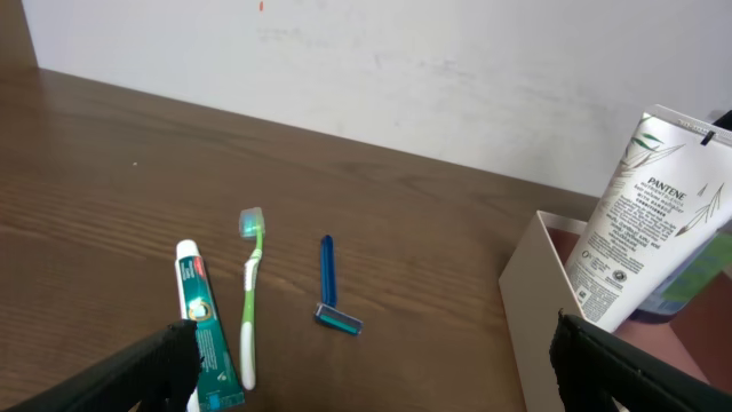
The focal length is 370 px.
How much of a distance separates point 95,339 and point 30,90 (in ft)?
1.567

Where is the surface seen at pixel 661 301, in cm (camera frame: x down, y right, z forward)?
(9.3, 28.6, 36.0)

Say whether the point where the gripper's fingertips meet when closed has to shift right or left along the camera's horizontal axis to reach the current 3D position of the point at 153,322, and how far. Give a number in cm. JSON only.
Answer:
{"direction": "left", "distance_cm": 15.6}

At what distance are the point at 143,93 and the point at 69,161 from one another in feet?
0.777

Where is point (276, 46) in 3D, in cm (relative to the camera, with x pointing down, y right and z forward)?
(-23.7, -13.8, 54.7)

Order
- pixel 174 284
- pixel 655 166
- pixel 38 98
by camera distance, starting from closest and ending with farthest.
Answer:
pixel 655 166
pixel 174 284
pixel 38 98

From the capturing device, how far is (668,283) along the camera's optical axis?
1.143ft

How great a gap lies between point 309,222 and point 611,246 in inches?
10.93

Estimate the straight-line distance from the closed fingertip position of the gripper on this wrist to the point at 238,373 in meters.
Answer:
0.193

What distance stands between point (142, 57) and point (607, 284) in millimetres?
671

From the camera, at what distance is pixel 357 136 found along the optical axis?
614mm

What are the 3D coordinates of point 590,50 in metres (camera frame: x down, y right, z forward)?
(-0.219, 0.311, 0.517)

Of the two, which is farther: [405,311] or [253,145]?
[253,145]

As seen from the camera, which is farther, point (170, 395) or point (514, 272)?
point (514, 272)

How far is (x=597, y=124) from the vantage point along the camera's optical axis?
0.572 meters

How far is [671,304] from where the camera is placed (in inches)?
14.25

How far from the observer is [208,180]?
0.432 m

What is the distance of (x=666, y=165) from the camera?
8.77 inches

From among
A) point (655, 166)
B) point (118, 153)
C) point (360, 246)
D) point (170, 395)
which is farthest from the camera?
point (118, 153)

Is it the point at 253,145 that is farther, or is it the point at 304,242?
the point at 253,145

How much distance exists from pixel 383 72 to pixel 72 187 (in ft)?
1.351

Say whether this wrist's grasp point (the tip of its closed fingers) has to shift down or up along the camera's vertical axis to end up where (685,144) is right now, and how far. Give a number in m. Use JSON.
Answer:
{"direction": "up", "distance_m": 0.070}

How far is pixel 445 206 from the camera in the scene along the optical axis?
49.9 centimetres

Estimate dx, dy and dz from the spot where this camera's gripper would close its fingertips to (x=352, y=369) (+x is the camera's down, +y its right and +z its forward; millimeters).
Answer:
(86, -11, 177)

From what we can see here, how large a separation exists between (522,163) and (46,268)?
0.616 meters

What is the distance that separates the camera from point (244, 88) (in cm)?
58.5

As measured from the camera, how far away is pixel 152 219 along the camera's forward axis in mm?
358
